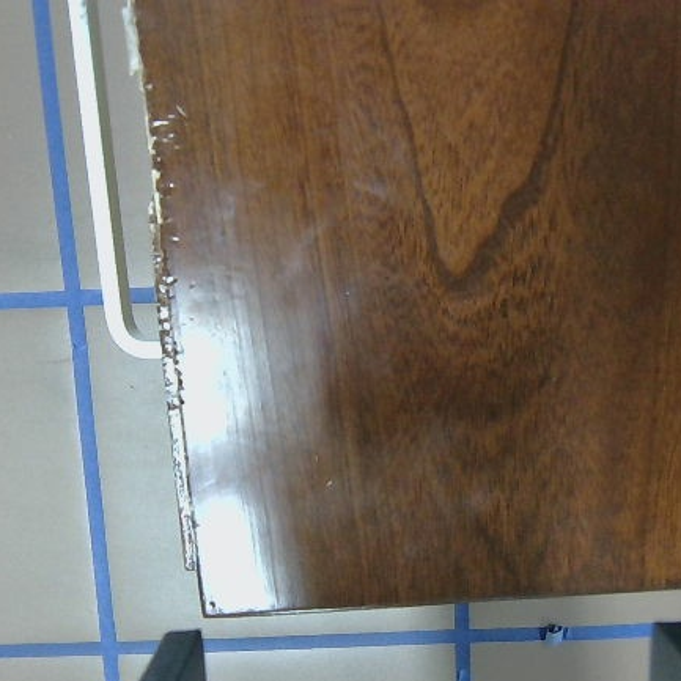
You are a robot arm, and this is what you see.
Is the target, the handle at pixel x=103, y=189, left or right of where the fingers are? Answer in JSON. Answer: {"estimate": "left"}
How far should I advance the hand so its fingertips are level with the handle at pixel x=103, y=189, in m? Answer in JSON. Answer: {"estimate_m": 0.150}
